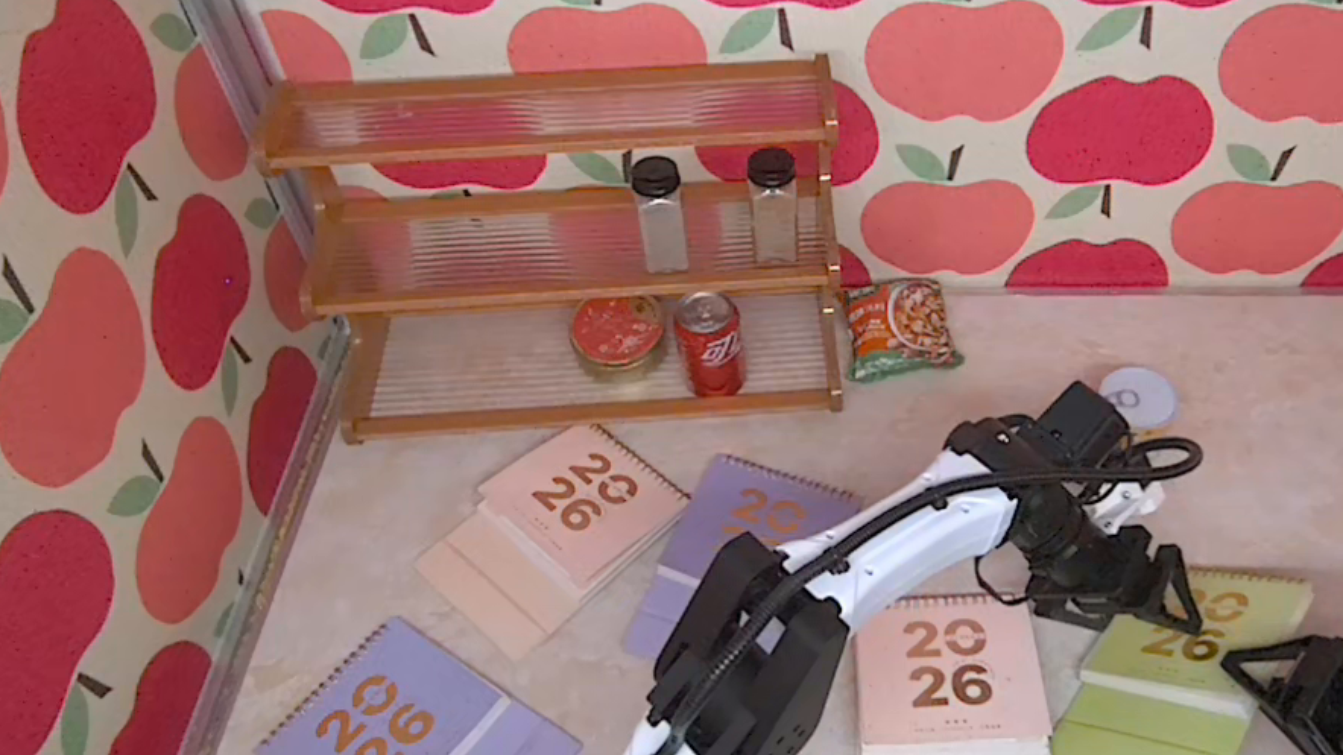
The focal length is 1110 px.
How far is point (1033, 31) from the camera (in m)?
1.035
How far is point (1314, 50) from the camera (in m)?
1.044
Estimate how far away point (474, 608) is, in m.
0.982
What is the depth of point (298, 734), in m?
0.904
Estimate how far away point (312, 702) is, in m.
0.923
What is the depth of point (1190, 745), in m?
0.832
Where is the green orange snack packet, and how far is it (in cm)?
(895, 325), 116.8 cm
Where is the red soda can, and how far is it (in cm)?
(711, 334), 104.8 cm
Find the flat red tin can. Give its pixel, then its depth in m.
(611, 338), 1.130 m
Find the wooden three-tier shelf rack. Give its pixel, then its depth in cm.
(530, 249), 118.4 cm
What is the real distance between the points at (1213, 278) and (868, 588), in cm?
75.4
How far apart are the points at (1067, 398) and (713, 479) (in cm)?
37.7
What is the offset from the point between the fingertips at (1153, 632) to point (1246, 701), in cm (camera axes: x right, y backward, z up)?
3.2, 12.0, -2.5
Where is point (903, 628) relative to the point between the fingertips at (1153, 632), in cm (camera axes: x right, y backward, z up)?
-20.9, -1.2, 0.1
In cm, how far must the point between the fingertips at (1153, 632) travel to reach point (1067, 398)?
23.3
